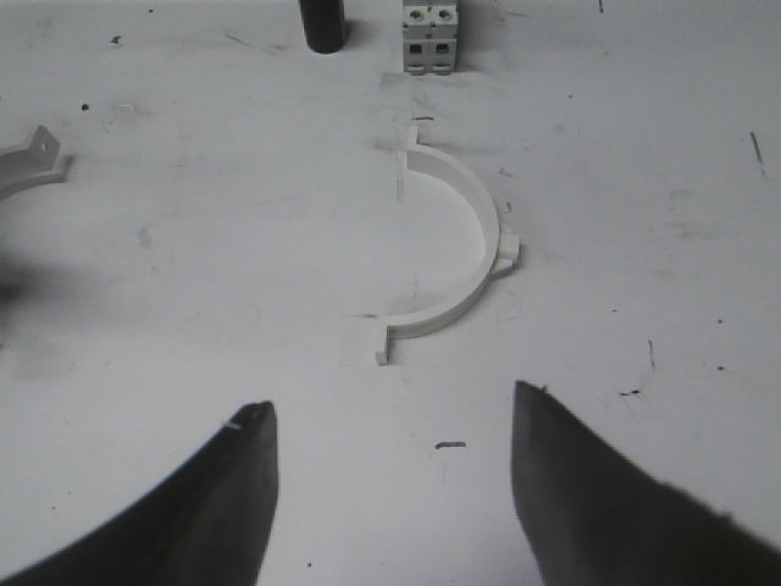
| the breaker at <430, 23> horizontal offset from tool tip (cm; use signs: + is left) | -2.2 |
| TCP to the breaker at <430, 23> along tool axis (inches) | 12.6 |
